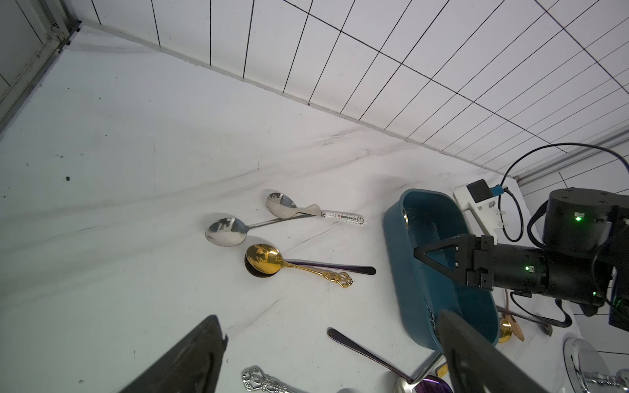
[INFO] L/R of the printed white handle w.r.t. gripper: right
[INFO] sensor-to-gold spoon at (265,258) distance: 27.9 cm
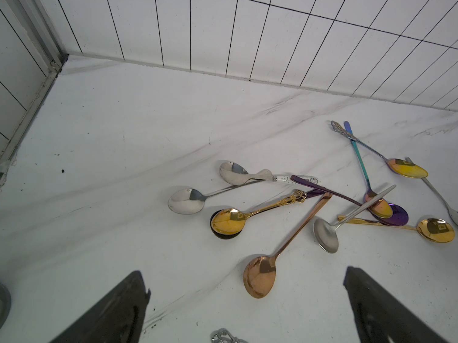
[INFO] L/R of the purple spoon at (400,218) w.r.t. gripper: right
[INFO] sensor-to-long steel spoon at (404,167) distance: 40.2 cm
